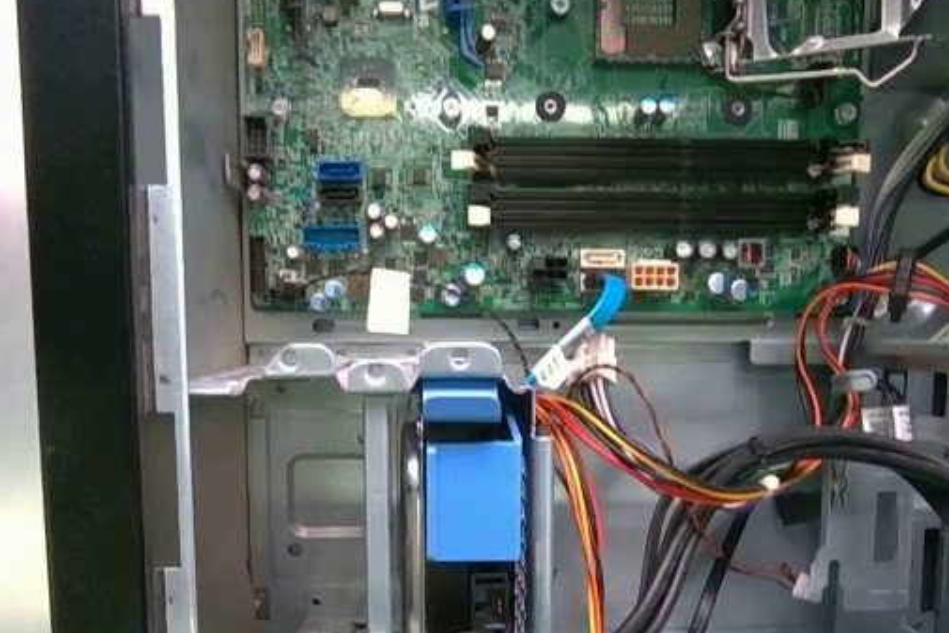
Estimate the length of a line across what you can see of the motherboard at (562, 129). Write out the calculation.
True span ≈ 24.7 cm
Endpoints: (241, 129), (857, 129)
Span in the image = 857 - 241 = 616 px
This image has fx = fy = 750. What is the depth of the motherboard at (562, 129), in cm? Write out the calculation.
Depth = focal length · true span / span in the image = 750 · 24.7 / 616 = 30.1 cm
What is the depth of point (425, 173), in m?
0.292
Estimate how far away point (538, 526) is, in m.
0.175
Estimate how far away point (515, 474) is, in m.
0.165
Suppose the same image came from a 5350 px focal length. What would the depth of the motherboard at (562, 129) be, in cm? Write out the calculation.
Depth = focal length · true span / span in the image = 5350 · 24.7 / 616 = 214.5 cm
